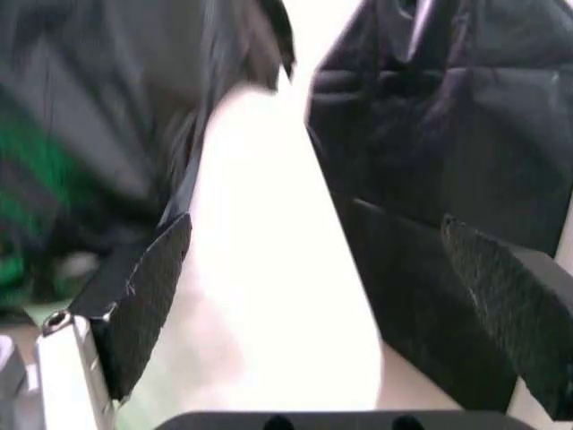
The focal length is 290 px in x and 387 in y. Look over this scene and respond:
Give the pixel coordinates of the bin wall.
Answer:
(268, 270)

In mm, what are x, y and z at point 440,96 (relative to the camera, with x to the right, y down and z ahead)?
(156, -90, 286)

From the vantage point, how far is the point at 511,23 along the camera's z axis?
0.244 meters

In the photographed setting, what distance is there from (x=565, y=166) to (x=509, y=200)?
0.126 ft

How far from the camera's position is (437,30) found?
288 mm

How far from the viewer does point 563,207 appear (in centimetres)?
21.9

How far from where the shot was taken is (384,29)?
0.332 metres

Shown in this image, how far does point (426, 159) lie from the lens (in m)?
0.296

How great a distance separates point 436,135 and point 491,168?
55 mm

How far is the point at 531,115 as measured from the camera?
0.234 metres

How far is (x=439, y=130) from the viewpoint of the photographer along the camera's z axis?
28.6 centimetres

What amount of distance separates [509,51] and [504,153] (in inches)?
2.56

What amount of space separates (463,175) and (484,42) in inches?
3.52

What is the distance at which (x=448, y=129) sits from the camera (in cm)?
28.1

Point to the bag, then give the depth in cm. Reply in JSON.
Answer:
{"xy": [448, 116], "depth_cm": 28.1}

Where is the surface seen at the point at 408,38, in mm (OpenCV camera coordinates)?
(135, -144, 311)
